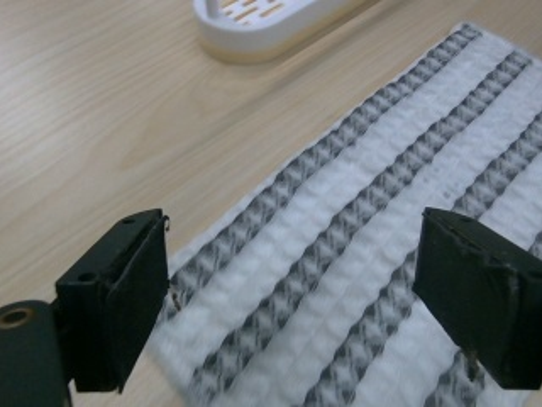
(1) Depth reading at the point at (503, 78)?
Solution: 0.231 m
(2) What's the spatial distance between the point at (480, 144) and the point at (536, 178)?
Solution: 0.032 m
(3) Less than 0.15 m from the camera: is that where the point at (470, 333) is? True or false?
Solution: True
(4) Range to the point at (480, 144)?
Solution: 0.203 m
(5) Are the camera and the point at (536, 178) separated by more than 0.12 m? True or false?
Solution: True
(6) Which is at less depth: the point at (407, 243) or the point at (485, 138)?
Solution: The point at (407, 243)
(7) Please report the distance between the lens and the point at (268, 80).
Solution: 0.230 m
(8) Judging from the image, how far is the point at (407, 243) from the point at (485, 138)?
Solution: 0.085 m
